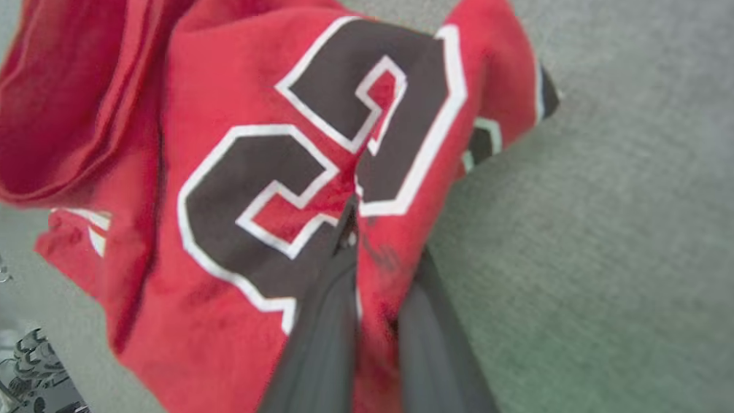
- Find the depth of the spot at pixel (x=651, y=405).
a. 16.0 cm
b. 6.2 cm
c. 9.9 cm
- c.
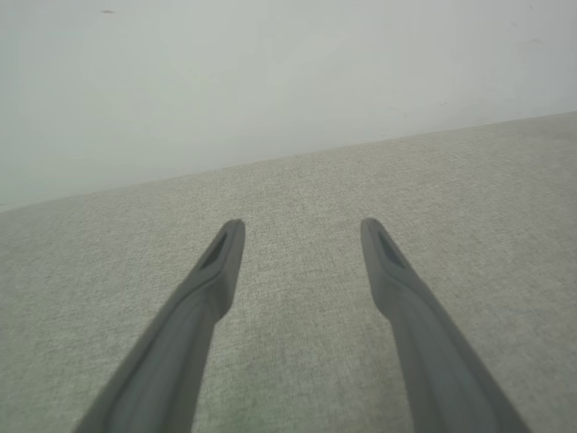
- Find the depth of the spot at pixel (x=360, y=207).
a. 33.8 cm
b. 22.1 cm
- b.
